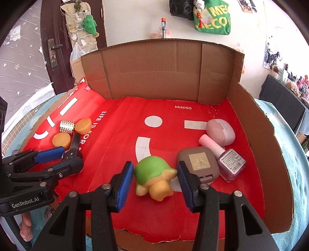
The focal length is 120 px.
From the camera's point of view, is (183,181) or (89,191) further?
(89,191)

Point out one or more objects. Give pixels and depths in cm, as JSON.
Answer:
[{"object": "brown compact", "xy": [199, 163], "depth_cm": 12.6}, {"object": "pink case", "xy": [220, 134], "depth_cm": 15.3}, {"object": "pink polish bottle", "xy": [230, 162], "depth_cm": 12.0}]

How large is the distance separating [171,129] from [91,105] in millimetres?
196

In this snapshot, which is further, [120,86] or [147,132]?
[120,86]

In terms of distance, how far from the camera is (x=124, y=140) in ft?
0.59

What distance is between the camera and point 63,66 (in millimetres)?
627

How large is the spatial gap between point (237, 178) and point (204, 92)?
180 millimetres

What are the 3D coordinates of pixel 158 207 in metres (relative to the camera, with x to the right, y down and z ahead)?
(0.004, 0.080, 0.111)

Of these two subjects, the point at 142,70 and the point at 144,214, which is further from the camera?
the point at 142,70

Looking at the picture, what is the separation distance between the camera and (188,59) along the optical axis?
0.610ft

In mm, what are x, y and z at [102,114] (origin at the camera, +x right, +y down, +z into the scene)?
(-115, -43, 241)

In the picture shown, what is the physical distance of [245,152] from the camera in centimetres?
12.9

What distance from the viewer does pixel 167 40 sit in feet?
0.55

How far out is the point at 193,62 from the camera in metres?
0.19

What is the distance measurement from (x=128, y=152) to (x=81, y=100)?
0.628ft

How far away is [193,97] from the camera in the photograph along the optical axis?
23.9 cm

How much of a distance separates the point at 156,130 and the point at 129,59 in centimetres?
16.0

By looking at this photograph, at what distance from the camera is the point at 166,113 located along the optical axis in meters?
0.23
